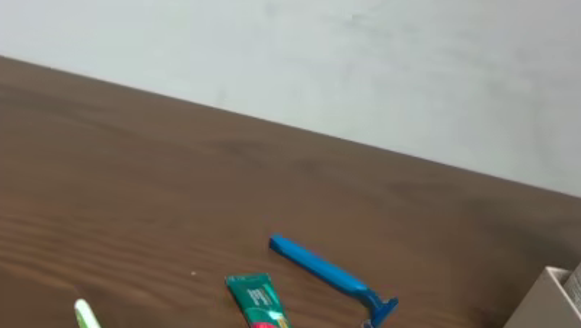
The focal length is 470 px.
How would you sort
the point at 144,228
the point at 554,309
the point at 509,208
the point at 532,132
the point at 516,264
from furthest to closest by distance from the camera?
1. the point at 532,132
2. the point at 509,208
3. the point at 516,264
4. the point at 144,228
5. the point at 554,309

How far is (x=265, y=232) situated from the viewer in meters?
0.409

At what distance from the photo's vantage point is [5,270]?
301mm

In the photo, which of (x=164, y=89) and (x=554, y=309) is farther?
(x=164, y=89)

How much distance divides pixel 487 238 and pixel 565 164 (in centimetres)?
22.4

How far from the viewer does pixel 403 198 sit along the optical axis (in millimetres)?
530

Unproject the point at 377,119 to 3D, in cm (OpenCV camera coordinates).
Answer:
(11.2, -5.6, 61.5)

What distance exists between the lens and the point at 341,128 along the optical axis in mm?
623

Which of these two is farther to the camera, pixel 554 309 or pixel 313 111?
pixel 313 111

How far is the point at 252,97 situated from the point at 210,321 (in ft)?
1.161

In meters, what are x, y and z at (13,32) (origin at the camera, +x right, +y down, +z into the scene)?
(-0.337, -0.159, 0.579)

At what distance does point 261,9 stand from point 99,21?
19.4 cm

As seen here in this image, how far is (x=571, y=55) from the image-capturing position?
1.861ft

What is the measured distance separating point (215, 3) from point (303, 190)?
0.243 metres

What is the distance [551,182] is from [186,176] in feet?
1.641

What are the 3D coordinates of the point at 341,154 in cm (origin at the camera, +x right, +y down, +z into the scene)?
(6.3, -1.1, 58.9)

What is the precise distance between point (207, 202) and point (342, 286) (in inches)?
5.79

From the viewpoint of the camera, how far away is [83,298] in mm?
298

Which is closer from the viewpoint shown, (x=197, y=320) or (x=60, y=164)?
(x=197, y=320)

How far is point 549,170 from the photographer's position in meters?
0.641

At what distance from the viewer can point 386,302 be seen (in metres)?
0.370

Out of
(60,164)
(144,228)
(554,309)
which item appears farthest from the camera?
(60,164)

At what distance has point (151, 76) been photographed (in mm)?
599
